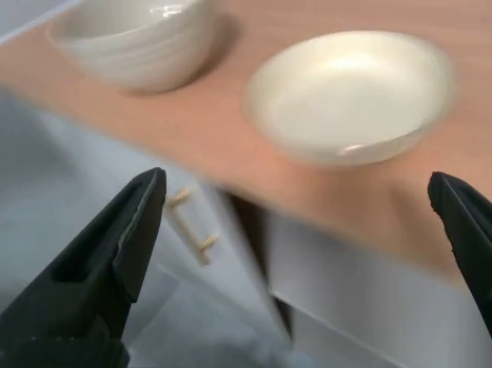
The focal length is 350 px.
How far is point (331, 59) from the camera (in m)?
0.29
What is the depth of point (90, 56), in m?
0.27
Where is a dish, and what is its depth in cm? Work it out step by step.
Pixel: (349, 95)
Edges: (247, 98), (449, 98)
Span in pixels = 449 - 247 = 202 px
Real span ≈ 14.4 cm
Depth = focal length × real span / span in pixels = 350 × 14.4 / 202 = 25.0 cm
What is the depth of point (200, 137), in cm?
25.2
